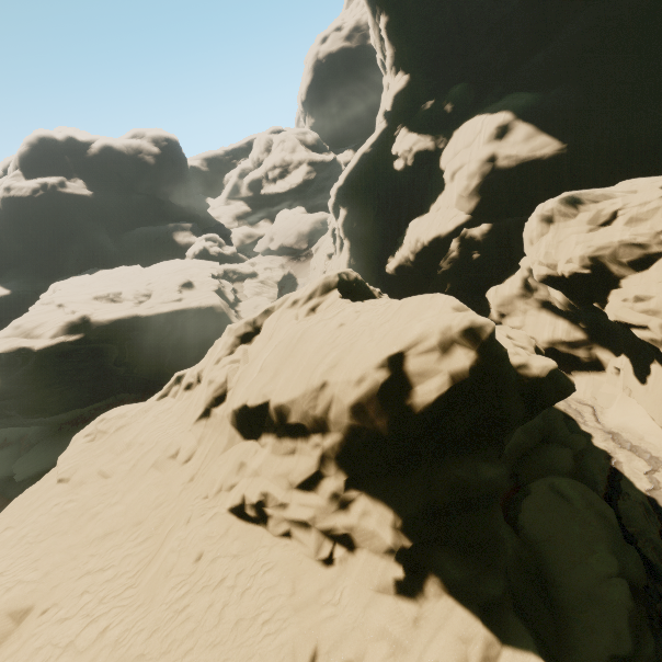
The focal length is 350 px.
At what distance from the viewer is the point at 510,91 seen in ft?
102

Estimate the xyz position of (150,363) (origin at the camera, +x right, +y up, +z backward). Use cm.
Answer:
(-2089, -374, -4042)

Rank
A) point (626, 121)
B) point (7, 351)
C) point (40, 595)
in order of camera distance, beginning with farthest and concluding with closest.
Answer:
point (7, 351) → point (626, 121) → point (40, 595)

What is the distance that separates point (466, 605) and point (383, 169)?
127 ft

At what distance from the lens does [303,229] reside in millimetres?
75635

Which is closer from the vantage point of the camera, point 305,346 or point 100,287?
point 305,346

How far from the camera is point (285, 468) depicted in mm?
10670

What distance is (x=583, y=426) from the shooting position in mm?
19571

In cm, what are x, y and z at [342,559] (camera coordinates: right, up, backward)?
(29, -582, -892)

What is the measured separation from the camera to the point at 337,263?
46911 mm

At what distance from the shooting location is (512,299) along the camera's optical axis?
26.4 meters

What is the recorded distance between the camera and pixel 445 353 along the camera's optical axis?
8.77 meters

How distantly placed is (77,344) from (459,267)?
128 ft

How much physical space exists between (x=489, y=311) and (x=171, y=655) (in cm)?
2855

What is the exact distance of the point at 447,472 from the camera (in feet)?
29.1

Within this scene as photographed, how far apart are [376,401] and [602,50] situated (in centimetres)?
3555

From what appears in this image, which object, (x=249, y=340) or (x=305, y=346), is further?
(x=249, y=340)

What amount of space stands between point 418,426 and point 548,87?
33.7 m

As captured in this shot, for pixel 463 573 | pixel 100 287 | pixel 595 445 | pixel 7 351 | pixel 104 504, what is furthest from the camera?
pixel 100 287

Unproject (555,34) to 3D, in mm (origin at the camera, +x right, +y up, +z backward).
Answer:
(19367, 25629, -30572)

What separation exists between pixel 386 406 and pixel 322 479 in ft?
9.54

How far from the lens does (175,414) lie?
16.1 meters
